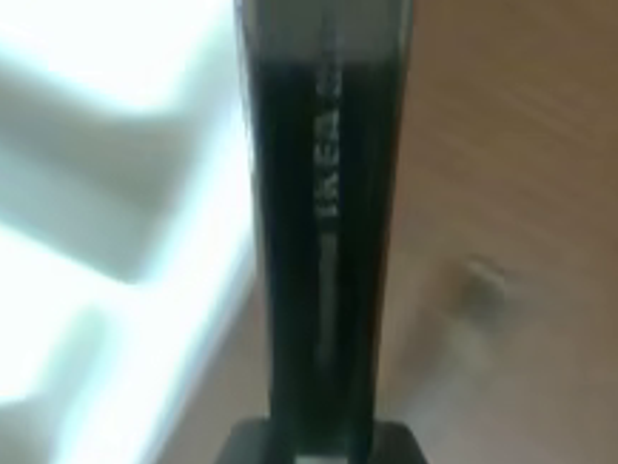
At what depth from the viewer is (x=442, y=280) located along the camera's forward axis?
1.003 ft

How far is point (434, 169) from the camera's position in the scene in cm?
30.0

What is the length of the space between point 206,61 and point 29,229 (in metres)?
0.079

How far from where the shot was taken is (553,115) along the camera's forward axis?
0.298 metres

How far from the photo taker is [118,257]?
0.301 m

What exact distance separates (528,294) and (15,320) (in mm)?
167

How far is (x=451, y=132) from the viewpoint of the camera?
298 mm

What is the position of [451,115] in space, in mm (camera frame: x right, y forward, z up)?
(46, 297, 38)

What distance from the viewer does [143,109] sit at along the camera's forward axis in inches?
11.50

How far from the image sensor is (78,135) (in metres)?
0.293

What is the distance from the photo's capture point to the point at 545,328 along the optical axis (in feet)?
1.013

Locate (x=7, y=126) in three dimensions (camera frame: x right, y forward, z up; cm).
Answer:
(-9.6, 29.3, 3.4)

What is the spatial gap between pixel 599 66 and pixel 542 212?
0.051 meters

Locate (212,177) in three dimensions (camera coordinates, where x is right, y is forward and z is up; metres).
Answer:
(-0.031, 0.296, 0.018)

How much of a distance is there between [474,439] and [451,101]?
0.112 meters

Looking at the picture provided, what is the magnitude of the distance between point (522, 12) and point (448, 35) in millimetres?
25

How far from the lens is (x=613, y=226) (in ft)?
0.997

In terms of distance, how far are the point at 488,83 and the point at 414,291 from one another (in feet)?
0.235
